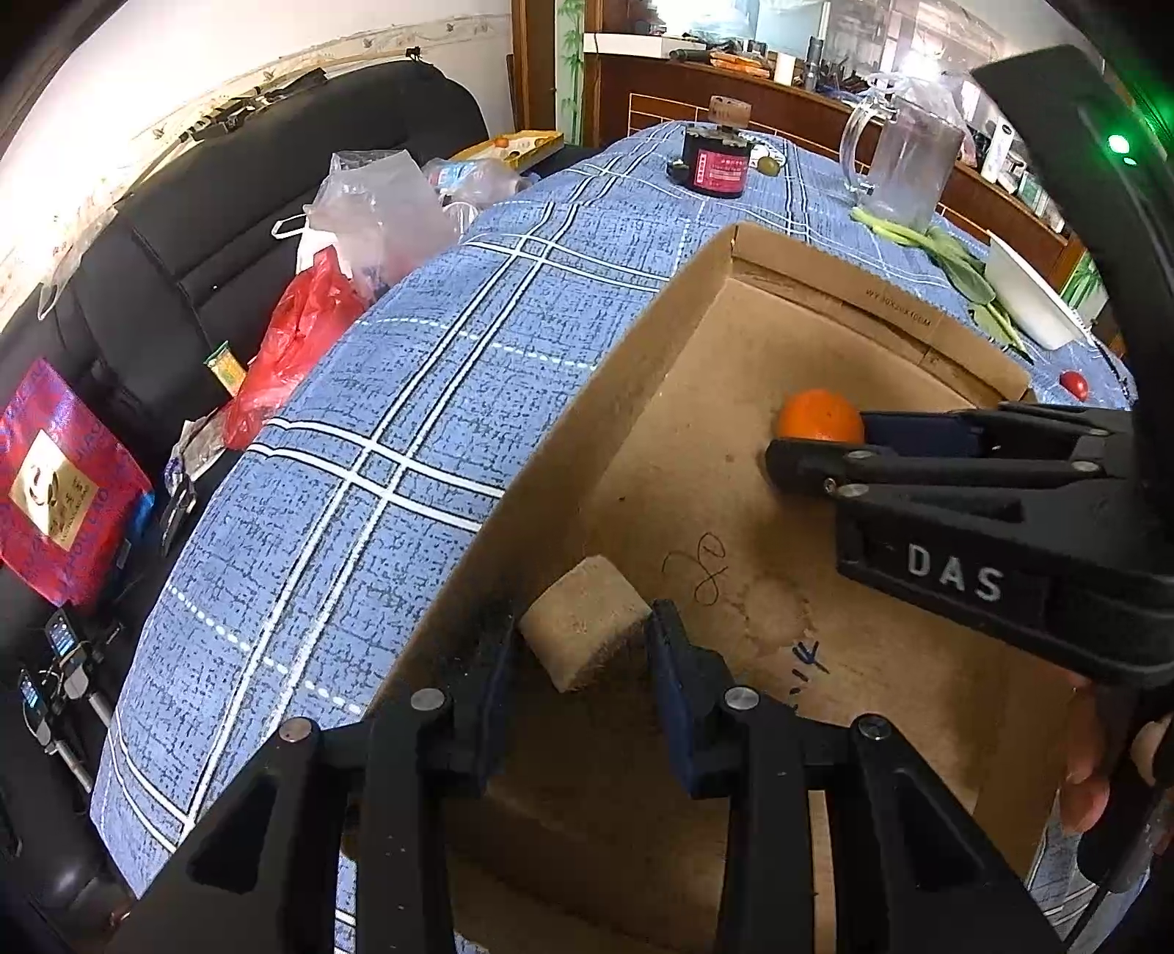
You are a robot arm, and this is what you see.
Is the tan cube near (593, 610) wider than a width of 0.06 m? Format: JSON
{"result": false}
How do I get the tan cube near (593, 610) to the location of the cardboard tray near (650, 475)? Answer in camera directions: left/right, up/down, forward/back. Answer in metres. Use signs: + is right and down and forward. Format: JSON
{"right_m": 0.021, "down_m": -0.034, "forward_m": 0.053}
